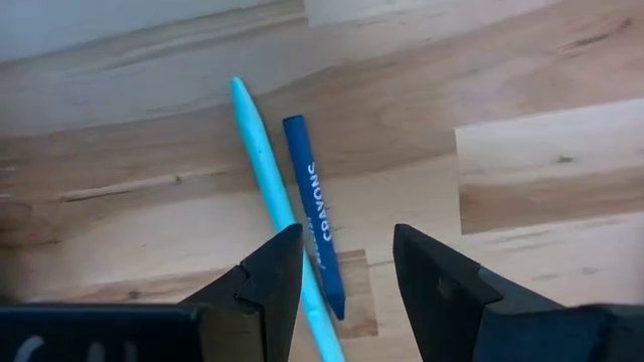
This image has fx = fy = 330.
camera-to-dark blue crayon at pixel [313, 225] distance - 0.133 m.
depth offset the surface at [230, 81] relative to the surface at [277, 247] - 0.040 m.
the light blue stick at pixel [269, 191] depth (from camera) - 0.131 m.
farther item, the surface at [116, 255] vs the surface at [624, 84] - The surface at [116, 255].
more remote of the surface at [63, 196] and the surface at [417, 50] - The surface at [63, 196].
the surface at [230, 81] to the light blue stick at pixel [269, 191] straight line - 0.045 m.
point-to-point distance the dark blue crayon at pixel [313, 225]–the surface at [116, 255] - 0.093 m.
the surface at [245, 114] range from camera - 0.125 m.
